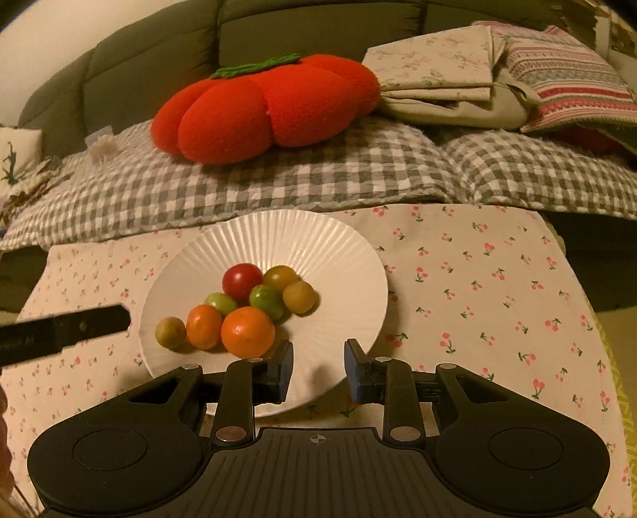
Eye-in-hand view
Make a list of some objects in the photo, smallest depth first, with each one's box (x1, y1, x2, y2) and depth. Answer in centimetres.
green tomato: [155, 317, 186, 350]; 20.7 cm
orange tomato: [221, 306, 276, 359]; 20.8 cm
orange tomato: [186, 304, 223, 350]; 21.3 cm
green tomato: [249, 285, 285, 322]; 23.7 cm
green tomato: [204, 292, 238, 317]; 24.1 cm
white plate: [139, 210, 387, 417]; 25.1 cm
red tomato: [222, 263, 263, 304]; 25.4 cm
green tomato: [263, 265, 299, 294]; 25.6 cm
red plush cushion: [151, 55, 380, 164]; 31.0 cm
checkered quilted blanket: [0, 117, 637, 251]; 35.8 cm
folded beige floral cloth: [362, 26, 505, 101]; 37.6 cm

